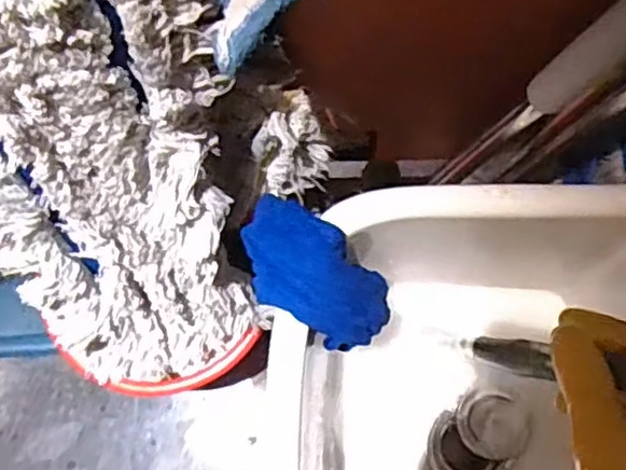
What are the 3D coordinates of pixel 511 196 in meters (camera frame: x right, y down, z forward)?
(0.171, -0.033, 0.614)

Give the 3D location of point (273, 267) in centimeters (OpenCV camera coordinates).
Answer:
(-3.4, 2.8, 60.2)

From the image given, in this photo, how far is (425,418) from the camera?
33.82 inches

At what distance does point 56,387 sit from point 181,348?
39.1 cm

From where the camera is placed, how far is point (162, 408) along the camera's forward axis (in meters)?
1.179

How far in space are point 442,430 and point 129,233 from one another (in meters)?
0.451

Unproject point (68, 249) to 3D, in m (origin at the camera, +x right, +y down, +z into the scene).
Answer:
(-0.249, 0.015, 0.719)

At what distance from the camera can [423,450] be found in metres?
0.853

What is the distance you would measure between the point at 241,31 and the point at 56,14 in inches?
5.28

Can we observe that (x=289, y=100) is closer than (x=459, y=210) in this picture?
No

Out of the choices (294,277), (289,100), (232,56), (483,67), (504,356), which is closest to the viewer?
(232,56)

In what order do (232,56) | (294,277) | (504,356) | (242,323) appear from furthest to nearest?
(242,323), (294,277), (504,356), (232,56)

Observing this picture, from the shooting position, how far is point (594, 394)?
35.7 centimetres

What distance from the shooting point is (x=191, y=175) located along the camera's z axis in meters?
0.641

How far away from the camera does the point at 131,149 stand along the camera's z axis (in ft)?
2.017

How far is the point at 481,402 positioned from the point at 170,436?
563 millimetres

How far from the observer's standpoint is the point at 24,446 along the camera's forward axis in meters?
1.170

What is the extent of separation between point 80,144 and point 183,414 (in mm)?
715

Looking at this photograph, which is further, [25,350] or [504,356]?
[25,350]

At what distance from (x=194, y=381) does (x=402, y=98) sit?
1.627ft

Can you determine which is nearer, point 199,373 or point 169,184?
point 169,184

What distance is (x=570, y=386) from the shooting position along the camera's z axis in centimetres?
36.3

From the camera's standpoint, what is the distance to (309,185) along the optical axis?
35.67 inches
